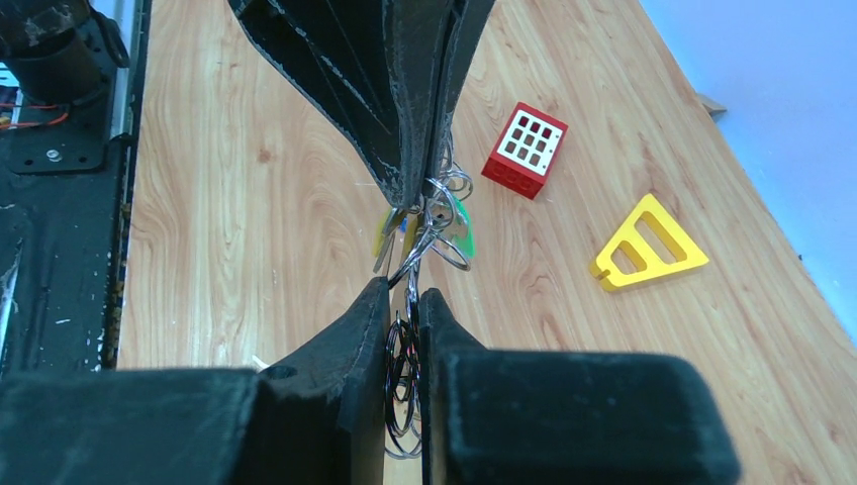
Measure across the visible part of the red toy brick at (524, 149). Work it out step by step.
Physical size: about 6.3 cm
Edges: (500, 137), (553, 164)
Size in the image = sqrt((553 - 500)^2 + (164 - 137)^2) = 59 px
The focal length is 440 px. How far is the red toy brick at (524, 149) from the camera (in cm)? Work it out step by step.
Depth = focal length * physical size / size in the image = 440 * 6.3 / 59 = 47.0 cm
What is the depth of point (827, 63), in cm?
48.5
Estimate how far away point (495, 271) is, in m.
0.425
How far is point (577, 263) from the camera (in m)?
0.447
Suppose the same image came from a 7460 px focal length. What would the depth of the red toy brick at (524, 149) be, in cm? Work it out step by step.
Depth = focal length * physical size / size in the image = 7460 * 6.3 / 59 = 796.6 cm
